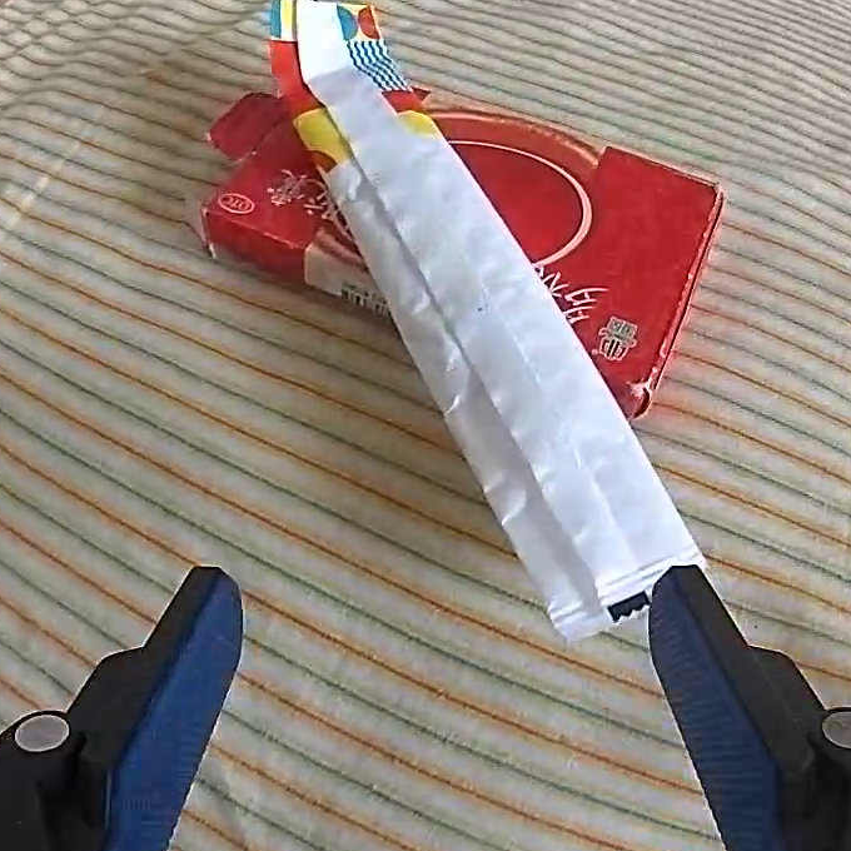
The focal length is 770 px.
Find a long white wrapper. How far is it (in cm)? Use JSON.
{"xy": [576, 494], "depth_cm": 15.9}
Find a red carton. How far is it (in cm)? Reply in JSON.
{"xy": [618, 228], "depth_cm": 20.5}
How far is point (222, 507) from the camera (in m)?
0.19
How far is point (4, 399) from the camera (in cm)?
20.3
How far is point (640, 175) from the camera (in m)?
0.21
